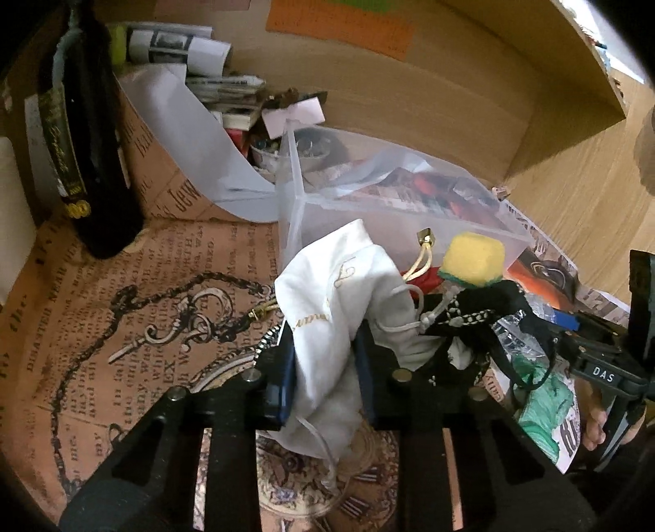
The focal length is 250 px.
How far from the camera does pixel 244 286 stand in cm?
17.5

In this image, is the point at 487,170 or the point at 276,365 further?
the point at 487,170

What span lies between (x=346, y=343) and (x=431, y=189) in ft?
1.08

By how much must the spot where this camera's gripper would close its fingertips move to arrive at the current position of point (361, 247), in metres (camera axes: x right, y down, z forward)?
(0.018, -0.044, 0.002)

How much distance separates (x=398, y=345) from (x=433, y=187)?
0.994 ft

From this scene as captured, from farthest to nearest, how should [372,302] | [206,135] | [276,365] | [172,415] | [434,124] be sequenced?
[434,124], [206,135], [372,302], [276,365], [172,415]

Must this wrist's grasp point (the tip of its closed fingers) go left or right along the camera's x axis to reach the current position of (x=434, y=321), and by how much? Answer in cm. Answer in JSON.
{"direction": "right", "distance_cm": 5.8}

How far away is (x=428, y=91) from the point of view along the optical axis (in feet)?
1.02

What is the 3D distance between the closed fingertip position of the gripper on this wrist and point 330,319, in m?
0.03

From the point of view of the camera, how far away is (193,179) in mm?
201

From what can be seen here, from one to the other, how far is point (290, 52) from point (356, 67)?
0.10 m

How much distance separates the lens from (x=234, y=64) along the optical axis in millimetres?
249

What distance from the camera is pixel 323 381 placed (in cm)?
9.2

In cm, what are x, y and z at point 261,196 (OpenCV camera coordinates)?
(-7.1, -7.4, 25.7)

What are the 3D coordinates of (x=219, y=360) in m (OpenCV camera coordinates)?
(-0.063, 0.056, 0.131)

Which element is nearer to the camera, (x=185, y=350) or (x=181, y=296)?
(x=185, y=350)

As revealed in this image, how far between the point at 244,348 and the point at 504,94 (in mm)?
561

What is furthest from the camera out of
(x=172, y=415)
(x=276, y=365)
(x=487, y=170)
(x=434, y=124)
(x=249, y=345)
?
(x=487, y=170)

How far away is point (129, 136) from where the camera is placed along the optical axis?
140mm

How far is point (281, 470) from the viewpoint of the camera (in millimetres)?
91

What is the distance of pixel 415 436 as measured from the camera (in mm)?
52

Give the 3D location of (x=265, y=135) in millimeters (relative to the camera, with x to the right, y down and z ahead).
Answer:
(-76, -159, 274)

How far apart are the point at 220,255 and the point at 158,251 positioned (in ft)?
0.19

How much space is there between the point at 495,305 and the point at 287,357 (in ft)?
0.37

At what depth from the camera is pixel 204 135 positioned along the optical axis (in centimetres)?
19.9

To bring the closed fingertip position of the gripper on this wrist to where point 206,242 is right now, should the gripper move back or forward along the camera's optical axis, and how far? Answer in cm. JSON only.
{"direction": "forward", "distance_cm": 6.6}

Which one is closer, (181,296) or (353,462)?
(353,462)
